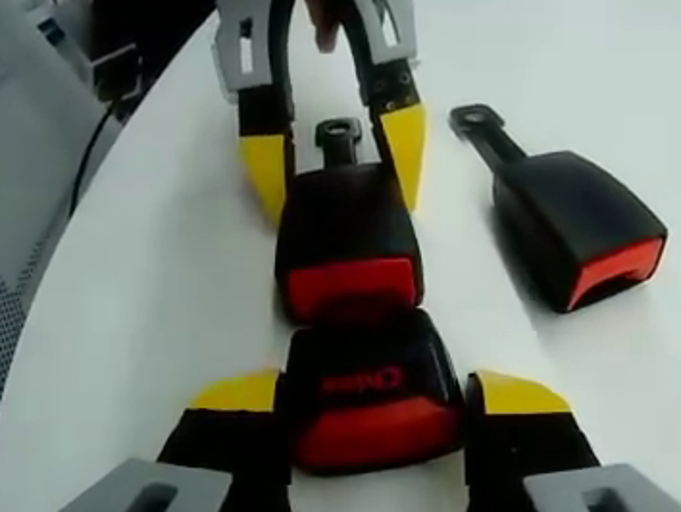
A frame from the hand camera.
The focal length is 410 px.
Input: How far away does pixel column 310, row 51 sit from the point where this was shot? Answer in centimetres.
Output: around 38.1 cm
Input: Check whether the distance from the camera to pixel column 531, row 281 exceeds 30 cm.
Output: nope
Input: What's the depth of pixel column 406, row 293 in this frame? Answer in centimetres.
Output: around 13.6 cm
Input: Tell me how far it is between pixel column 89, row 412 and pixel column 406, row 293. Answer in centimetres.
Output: around 13.6 cm
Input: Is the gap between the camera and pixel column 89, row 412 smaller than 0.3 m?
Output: yep
